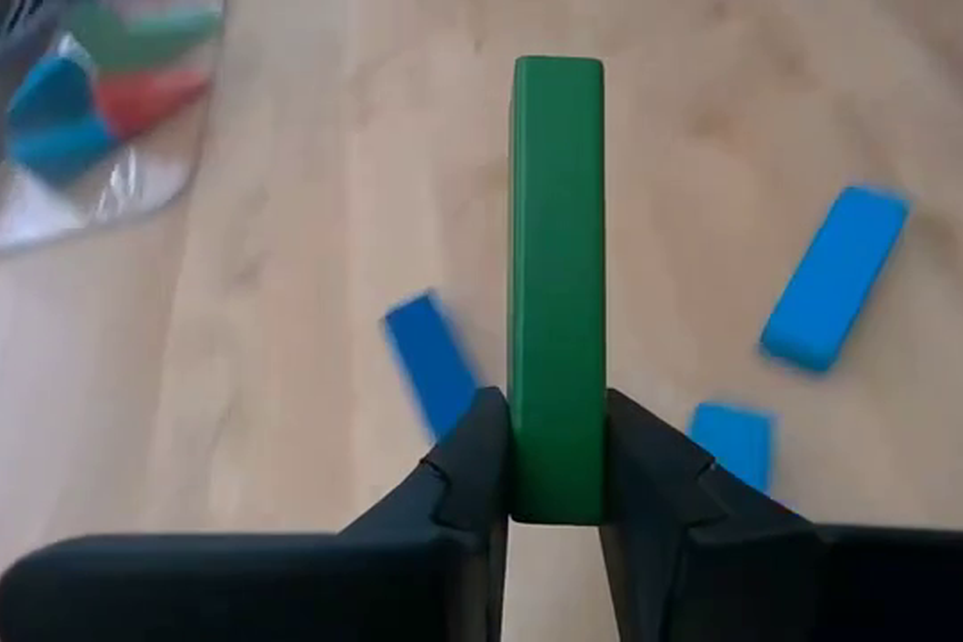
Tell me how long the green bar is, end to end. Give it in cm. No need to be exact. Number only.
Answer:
8
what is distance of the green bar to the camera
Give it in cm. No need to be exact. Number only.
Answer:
9
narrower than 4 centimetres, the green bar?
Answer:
yes
